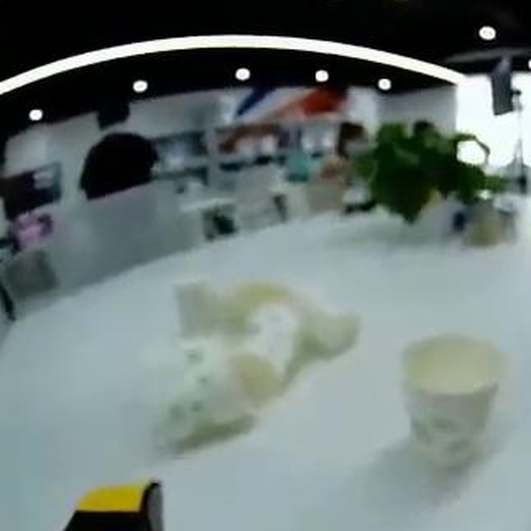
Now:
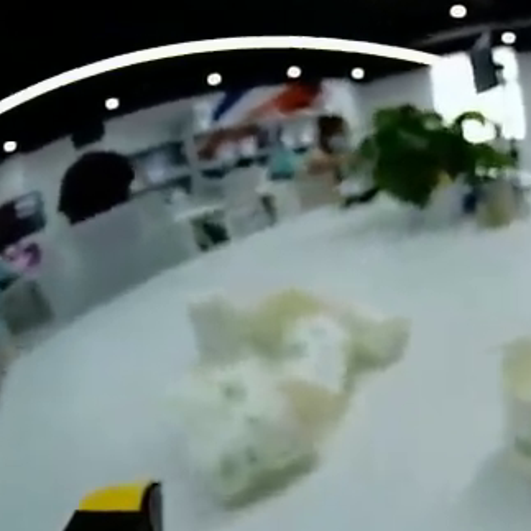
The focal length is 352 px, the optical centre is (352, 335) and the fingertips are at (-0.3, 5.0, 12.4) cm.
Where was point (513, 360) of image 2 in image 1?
[416, 352]
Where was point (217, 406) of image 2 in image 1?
[180, 368]
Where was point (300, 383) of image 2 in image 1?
[250, 357]
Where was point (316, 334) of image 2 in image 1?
[272, 319]
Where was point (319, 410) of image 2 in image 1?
[264, 385]
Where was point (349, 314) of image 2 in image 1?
[306, 306]
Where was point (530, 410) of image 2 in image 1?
[429, 397]
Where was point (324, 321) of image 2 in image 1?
[282, 309]
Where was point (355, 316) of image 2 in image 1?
[311, 308]
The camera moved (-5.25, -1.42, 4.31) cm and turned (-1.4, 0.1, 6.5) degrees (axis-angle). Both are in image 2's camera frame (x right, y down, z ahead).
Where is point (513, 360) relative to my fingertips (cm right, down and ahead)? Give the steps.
Same point in image 1: (416, 352)
Lens distortion: too large to triangulate
Depth by eye ~ 20.4 cm
Right of the camera ~ 10.1 cm
Down from the camera ~ 1.6 cm
From the fingertips = (right, down, depth) - fingertips = (10.1, 1.6, 20.4) - (-0.3, 5.0, 12.4) = (10.4, -3.4, 8.0) cm
Between the fingers? no
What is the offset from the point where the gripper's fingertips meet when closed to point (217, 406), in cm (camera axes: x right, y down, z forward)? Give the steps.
Same point in image 1: (180, 368)
Lens distortion: too large to triangulate
Depth by eye ~ 26.2 cm
Right of the camera ~ -10.8 cm
Down from the camera ~ 5.7 cm
From the fingertips = (right, down, depth) - fingertips = (-10.8, 5.7, 26.2) - (-0.3, 5.0, 12.4) = (-10.5, 0.7, 13.8) cm
Between the fingers? no
